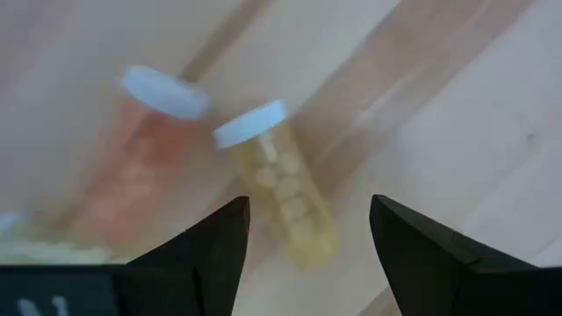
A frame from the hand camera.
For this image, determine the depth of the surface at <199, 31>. Around 4.3in.
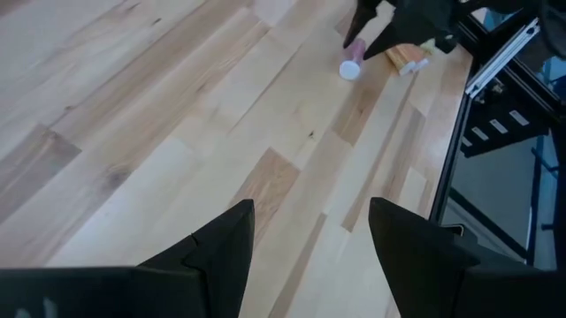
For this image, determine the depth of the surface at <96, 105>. Around 10.4in.
